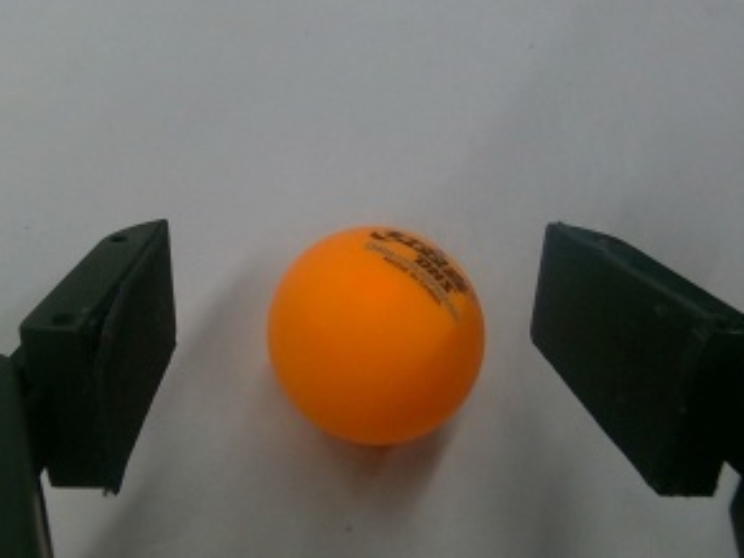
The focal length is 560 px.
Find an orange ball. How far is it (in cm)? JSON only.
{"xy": [378, 335], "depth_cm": 8.7}
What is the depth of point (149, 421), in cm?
11.1
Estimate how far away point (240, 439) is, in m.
0.111
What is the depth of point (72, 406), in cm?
6.7
